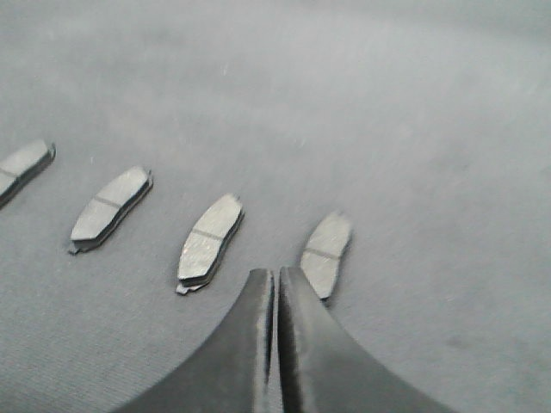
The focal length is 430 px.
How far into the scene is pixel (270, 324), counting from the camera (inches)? approximately 3.9 inches
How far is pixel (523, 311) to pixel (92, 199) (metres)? approximately 0.419 metres
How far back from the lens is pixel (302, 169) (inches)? approximately 18.7 inches
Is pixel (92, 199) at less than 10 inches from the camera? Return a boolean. false
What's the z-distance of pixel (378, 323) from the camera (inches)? approximately 14.1 inches
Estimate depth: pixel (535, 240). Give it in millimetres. approximately 419 millimetres
